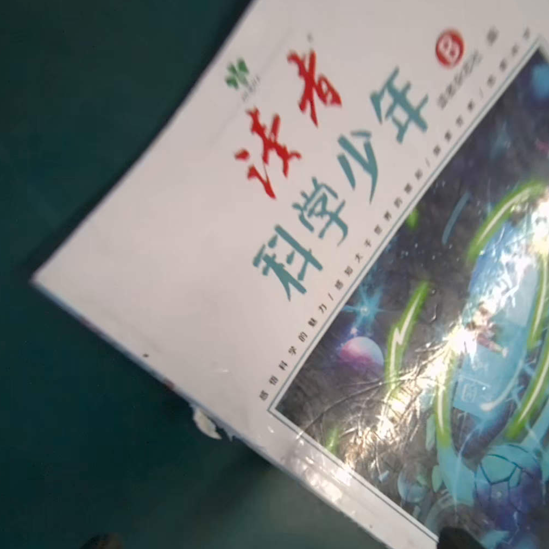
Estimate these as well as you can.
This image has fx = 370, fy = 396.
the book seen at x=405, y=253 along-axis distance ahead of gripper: 7 centimeters
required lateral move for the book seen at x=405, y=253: right
